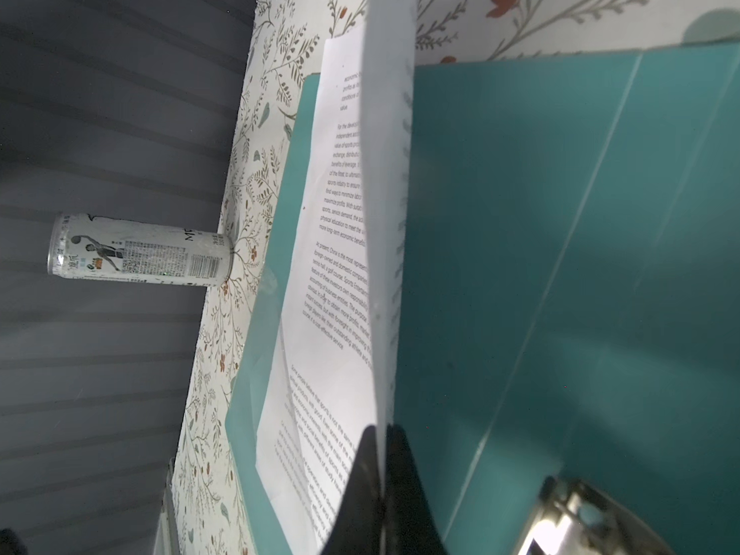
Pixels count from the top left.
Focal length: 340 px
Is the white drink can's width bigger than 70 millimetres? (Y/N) N
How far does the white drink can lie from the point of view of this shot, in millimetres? 320 millimetres
